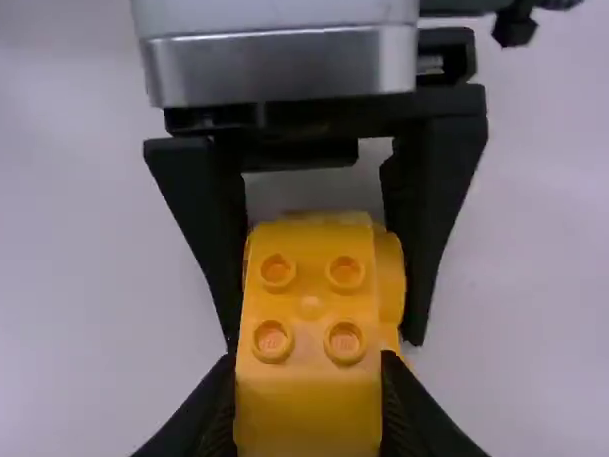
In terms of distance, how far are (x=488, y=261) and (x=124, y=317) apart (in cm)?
15.5

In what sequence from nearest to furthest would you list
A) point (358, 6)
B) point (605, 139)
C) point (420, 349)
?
point (358, 6) < point (420, 349) < point (605, 139)

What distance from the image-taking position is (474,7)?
0.304ft

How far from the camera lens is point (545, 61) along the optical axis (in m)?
0.24

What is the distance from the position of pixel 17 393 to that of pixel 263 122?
135 mm

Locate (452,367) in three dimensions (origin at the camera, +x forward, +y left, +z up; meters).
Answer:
(0.147, -0.056, -0.053)

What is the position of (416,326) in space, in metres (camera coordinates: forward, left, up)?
(0.140, -0.040, -0.035)

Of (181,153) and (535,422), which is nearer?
(181,153)

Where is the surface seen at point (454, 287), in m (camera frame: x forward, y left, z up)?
(0.164, -0.063, -0.025)

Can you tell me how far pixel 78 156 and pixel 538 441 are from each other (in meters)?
0.24

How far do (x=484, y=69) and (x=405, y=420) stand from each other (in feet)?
0.77

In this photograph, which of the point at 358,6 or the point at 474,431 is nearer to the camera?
the point at 358,6

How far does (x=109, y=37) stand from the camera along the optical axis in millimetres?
260

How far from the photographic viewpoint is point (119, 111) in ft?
0.73

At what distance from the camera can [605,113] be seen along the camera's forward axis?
0.713 feet

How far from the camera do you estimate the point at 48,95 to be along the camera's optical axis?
0.23 m

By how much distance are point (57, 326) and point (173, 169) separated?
0.10 metres

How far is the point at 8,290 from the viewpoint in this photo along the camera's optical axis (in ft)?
0.55

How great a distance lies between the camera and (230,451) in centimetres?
8.0

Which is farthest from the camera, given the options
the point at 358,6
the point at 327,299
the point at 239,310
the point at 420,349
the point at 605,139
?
the point at 605,139

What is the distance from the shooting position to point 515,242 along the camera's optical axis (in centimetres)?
17.4

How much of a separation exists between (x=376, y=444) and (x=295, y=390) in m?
0.02

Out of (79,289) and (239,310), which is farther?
(79,289)
